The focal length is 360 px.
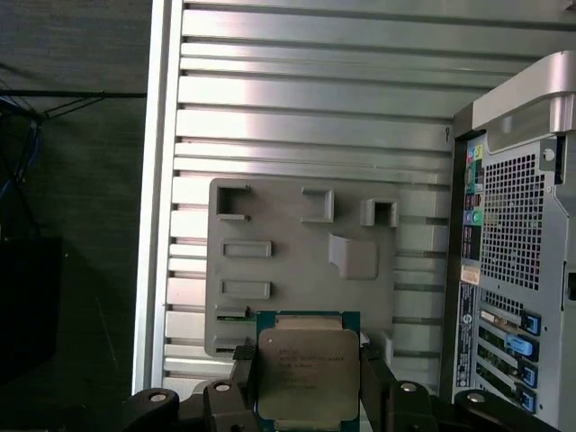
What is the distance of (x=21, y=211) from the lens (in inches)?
49.61

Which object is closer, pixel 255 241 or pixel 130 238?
pixel 255 241

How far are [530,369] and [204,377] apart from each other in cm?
33.0

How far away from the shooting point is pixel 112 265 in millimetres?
1270

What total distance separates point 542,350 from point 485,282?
0.304ft

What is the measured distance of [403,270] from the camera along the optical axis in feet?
1.387

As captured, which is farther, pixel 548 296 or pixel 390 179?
pixel 390 179

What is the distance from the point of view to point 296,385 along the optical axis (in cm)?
15.0

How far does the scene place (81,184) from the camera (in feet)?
4.193

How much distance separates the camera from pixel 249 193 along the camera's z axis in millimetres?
416

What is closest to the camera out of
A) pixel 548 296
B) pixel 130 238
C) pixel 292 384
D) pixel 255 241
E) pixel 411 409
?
pixel 411 409

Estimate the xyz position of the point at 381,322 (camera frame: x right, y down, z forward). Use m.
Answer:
(0.111, 0.120, 0.417)

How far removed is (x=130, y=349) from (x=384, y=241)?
1.170 metres

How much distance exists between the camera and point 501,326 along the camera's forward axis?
13.78 inches

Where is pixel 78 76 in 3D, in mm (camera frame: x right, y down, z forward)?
(-756, -521, 1288)

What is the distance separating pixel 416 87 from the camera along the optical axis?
422mm

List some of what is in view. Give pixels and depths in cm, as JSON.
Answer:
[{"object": "grey fixture", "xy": [297, 261], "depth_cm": 41.6}]

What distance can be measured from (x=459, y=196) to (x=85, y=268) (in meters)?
1.276
